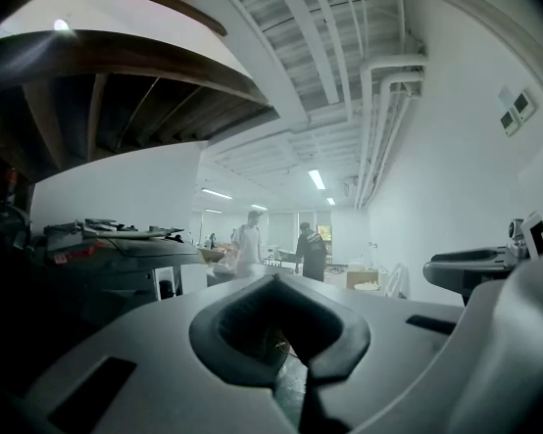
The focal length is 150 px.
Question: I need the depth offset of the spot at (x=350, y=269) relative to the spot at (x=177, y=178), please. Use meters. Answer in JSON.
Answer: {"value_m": 1.31}

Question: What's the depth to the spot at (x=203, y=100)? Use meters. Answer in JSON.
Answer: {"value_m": 0.92}

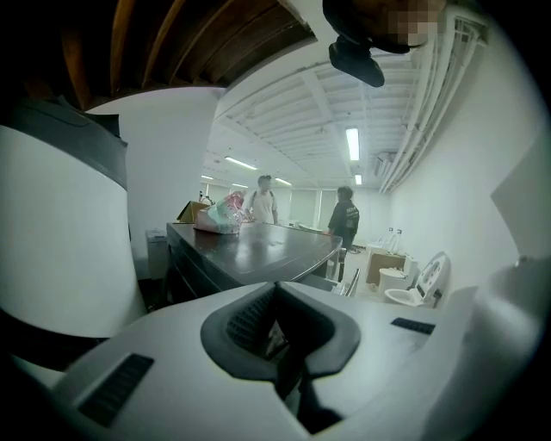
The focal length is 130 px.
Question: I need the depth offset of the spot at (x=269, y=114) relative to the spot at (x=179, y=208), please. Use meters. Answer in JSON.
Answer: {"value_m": 0.70}

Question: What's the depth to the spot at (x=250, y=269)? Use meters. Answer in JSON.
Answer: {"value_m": 0.19}

